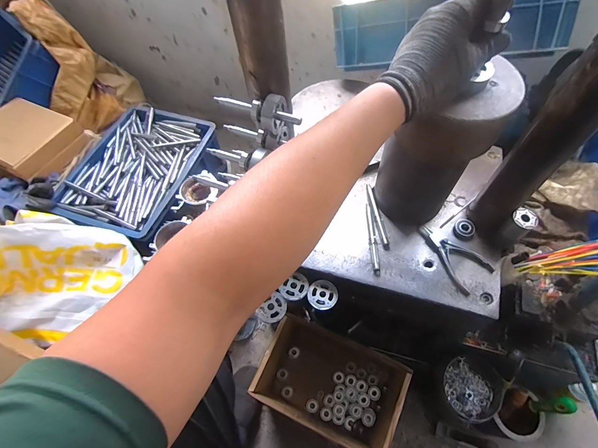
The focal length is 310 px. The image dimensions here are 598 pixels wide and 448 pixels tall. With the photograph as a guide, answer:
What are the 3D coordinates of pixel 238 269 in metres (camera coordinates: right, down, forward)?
(-0.042, 0.034, 0.227)

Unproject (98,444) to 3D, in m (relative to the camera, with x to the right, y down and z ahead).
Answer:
(-0.108, 0.121, 0.174)

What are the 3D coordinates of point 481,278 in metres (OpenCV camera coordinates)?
(0.309, 0.092, 0.498)

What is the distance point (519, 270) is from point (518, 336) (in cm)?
17.1

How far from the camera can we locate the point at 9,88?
984mm

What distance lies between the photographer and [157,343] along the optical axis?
200 millimetres

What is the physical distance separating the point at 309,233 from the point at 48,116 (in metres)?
1.00

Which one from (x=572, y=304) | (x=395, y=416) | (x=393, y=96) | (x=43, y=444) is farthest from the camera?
(x=395, y=416)

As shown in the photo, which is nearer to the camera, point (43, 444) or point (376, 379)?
point (43, 444)

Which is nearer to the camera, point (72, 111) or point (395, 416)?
point (395, 416)

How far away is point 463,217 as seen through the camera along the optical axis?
554 mm

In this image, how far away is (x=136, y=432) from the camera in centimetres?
18.7

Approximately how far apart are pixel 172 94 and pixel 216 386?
1.19 m

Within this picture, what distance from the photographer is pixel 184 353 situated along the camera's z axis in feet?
0.68

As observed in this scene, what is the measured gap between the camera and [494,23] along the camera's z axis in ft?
1.01

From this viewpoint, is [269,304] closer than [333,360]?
Yes

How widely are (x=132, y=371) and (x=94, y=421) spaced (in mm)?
28

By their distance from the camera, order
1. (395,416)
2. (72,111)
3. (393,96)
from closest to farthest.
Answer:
(393,96) → (395,416) → (72,111)

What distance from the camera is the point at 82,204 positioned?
0.84 metres

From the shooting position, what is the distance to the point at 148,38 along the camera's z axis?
3.916ft

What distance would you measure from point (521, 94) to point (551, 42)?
0.30 metres

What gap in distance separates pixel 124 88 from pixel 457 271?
124.6 cm

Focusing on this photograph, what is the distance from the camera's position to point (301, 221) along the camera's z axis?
0.823ft
